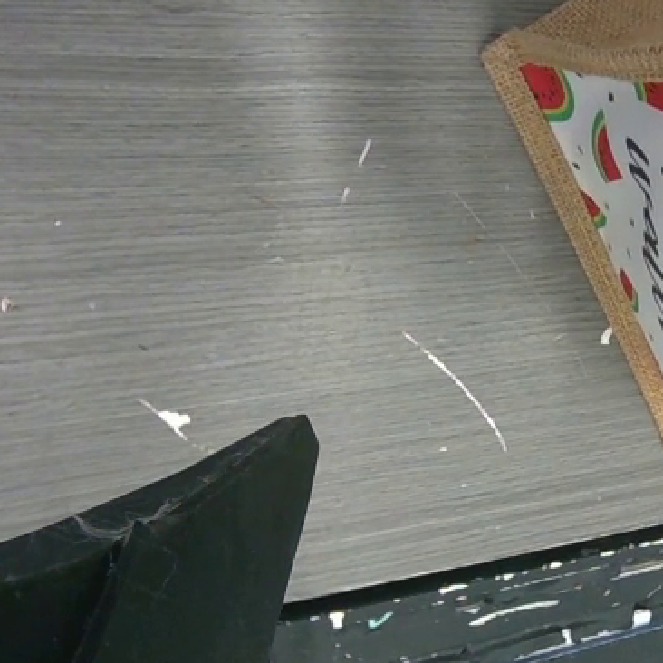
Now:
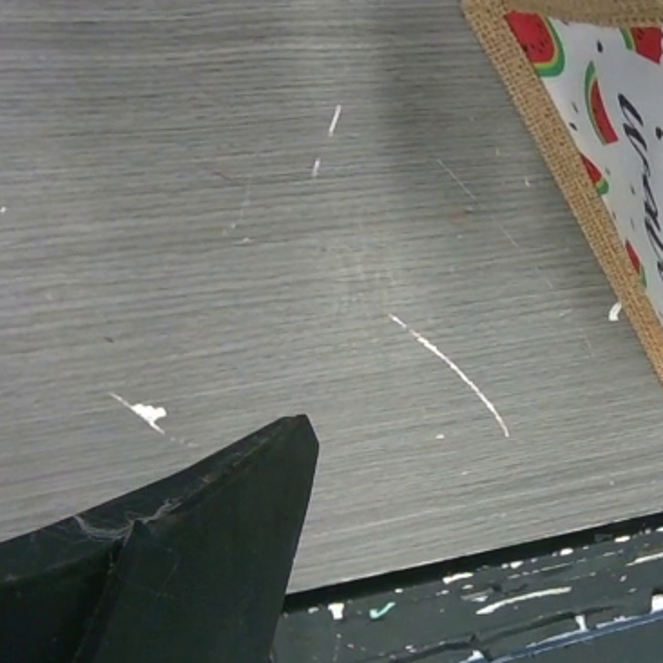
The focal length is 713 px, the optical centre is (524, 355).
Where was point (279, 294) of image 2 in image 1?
[304, 310]
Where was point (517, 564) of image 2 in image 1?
[509, 576]
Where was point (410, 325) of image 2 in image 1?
[421, 343]
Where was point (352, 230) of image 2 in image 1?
[373, 253]
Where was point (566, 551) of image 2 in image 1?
[555, 564]
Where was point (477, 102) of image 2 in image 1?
[491, 142]
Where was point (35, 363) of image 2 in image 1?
[72, 368]
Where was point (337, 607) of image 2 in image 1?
[338, 616]
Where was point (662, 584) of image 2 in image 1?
[643, 599]
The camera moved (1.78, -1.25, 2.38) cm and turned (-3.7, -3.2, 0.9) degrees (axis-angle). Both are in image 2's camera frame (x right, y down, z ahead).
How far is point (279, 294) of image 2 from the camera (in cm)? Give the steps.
Match in image 1: (304, 310)
Lens distortion: small
Corrected for the turn = (304, 310) rotated by (3.7, 3.2, -0.9) degrees = (345, 268)
Parallax in x = 345 - 279 = 66 px
Pixels from centre = 345 - 524 = -179 px
Depth = (focal length × move right - pixels from centre × move ahead) / parallax = (713 × 1.78 - (-179) × 2.38) / 66 = (1269.14 - (-426.02)) / 66 = 1695.16 / 66 = 25.7 cm
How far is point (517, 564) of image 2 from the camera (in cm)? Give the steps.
Match in image 1: (509, 576)
Lens distortion: small
Corrected for the turn = (509, 576) rotated by (3.7, 3.2, -0.9) degrees = (552, 526)
Parallax in y = 526 - 564 = -38 px
Pixels from centre = 526 - 355 = 171 px
Depth = (focal length × move down - pixels from centre × move ahead) / parallax = (713 × (-1.25) - 171 × 2.38) / (-38) = (-891.25 - 406.98) / (-38) = -1298.23 / (-38) = 34.2 cm
